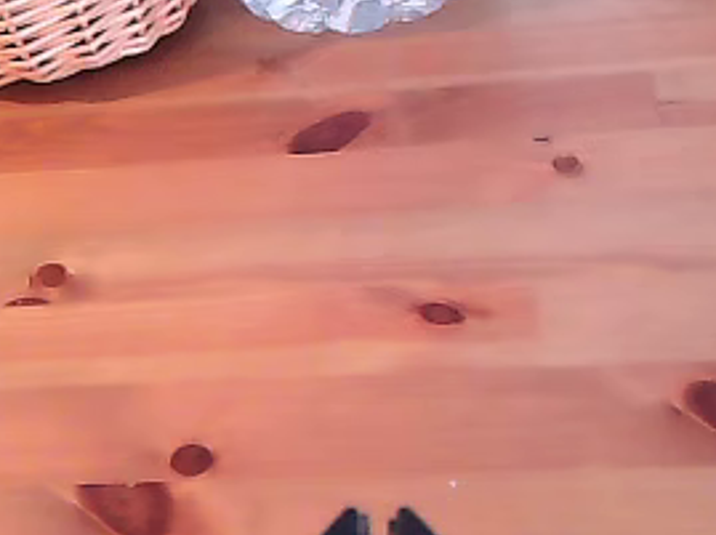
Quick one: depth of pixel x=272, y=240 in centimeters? That's 50.2 centimetres.
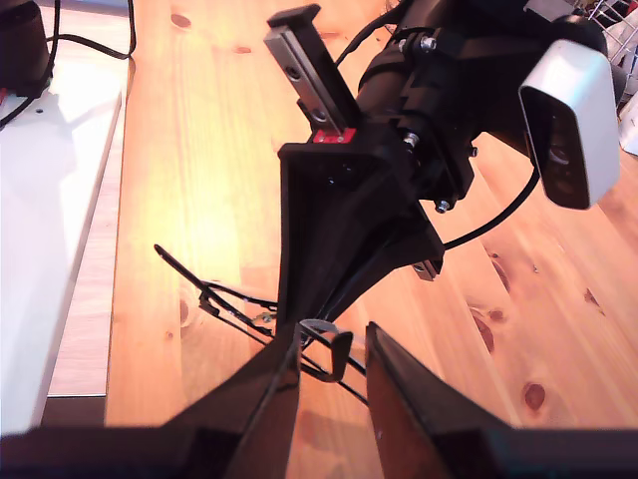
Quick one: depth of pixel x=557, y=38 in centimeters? That's 19.3 centimetres.
